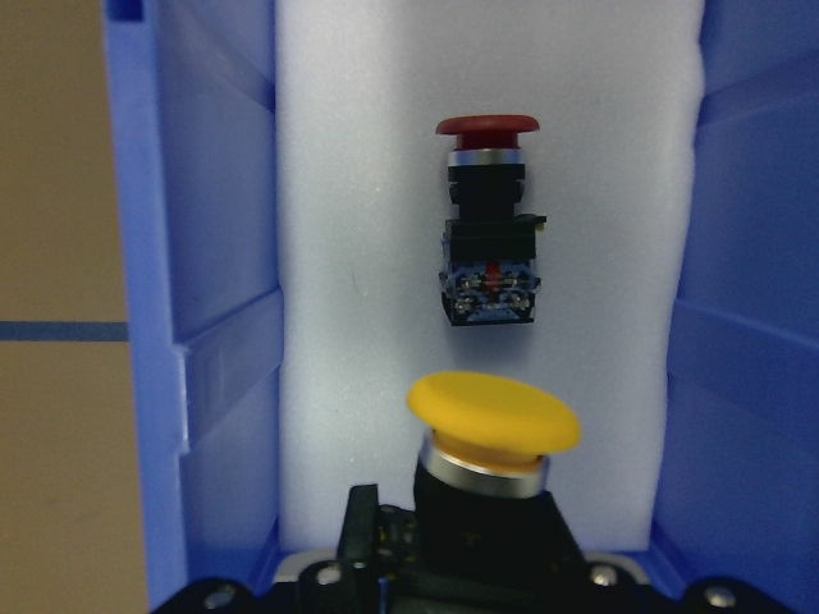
Q: In a 1x2 grid whose cells are indexed by decreasing x, which cell contains the blue bin near (737, 495), column 0 or column 1?
A: Column 0
Q: Would a gripper entering from the right border of the photo reach the blue bin near (737, 495) sooner than one entering from the left border?
A: Yes
